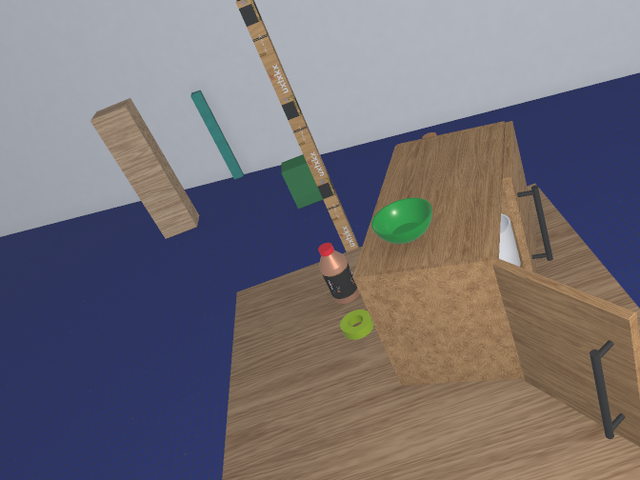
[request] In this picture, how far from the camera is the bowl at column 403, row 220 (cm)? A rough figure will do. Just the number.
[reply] 97
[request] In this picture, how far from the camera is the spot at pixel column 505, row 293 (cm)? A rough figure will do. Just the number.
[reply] 83
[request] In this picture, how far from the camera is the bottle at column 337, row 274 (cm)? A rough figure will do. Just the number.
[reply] 123
